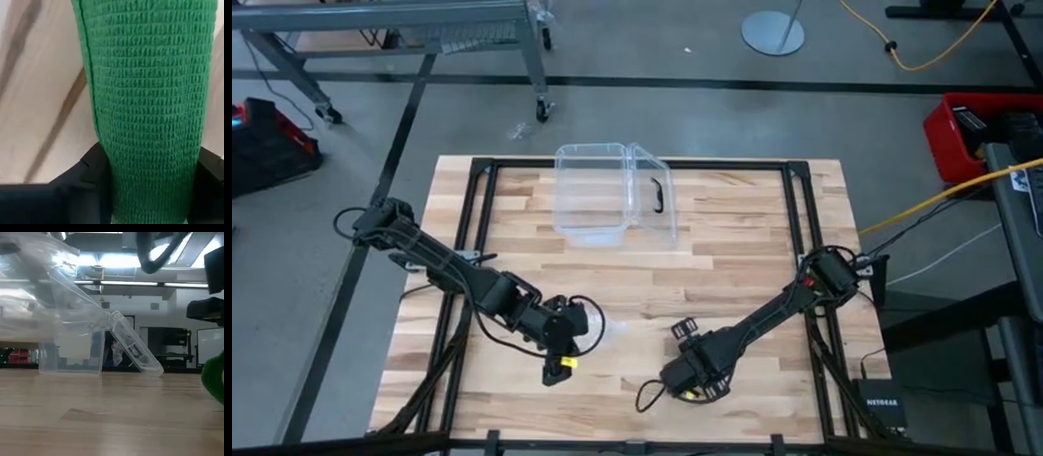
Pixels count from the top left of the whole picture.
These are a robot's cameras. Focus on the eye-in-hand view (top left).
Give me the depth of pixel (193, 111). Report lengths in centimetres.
6.2cm from the camera.
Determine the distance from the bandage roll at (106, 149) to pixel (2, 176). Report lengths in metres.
Straight line: 0.080m.
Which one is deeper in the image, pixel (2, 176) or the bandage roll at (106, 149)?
Pixel (2, 176), I'd say.
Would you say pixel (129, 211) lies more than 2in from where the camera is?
yes
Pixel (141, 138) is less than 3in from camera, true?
yes
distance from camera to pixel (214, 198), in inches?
Depth: 2.4in.
